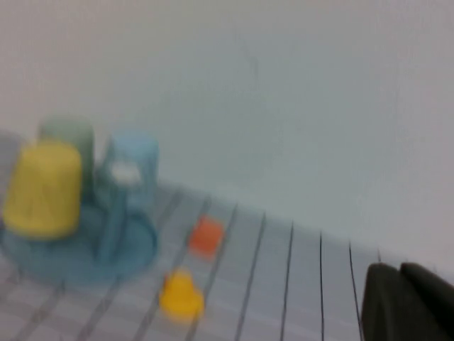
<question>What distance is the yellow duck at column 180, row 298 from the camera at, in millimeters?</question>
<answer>Roughly 426 mm</answer>
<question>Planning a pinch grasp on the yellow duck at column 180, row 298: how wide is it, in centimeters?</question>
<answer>Roughly 4.0 cm</answer>
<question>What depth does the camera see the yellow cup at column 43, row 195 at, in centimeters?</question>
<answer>Roughly 35.6 cm</answer>
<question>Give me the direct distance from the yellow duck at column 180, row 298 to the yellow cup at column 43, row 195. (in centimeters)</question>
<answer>Roughly 16.5 cm</answer>
